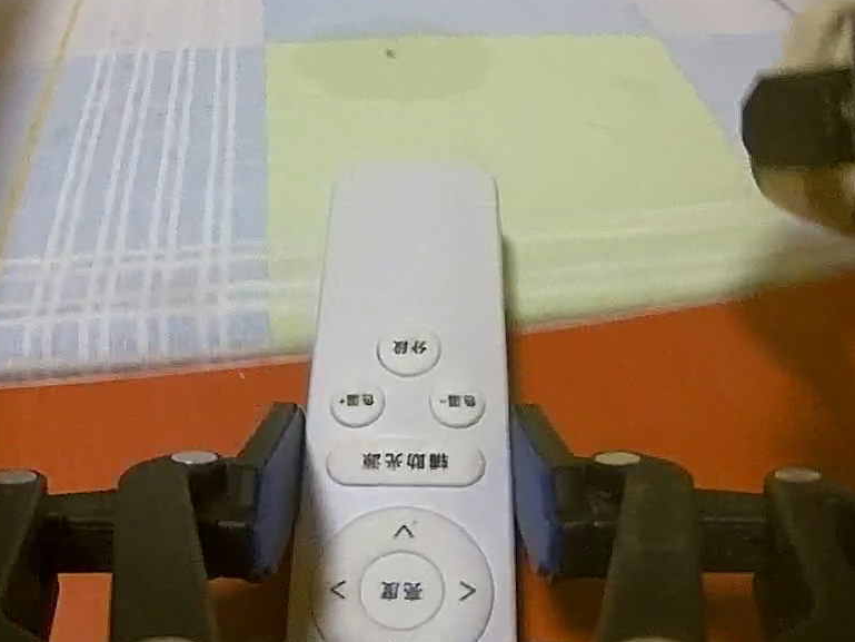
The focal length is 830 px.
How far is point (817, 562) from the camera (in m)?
0.071
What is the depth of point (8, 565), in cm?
7.1
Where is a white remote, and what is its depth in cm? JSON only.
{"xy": [404, 531], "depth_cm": 13.5}
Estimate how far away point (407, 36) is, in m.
0.294
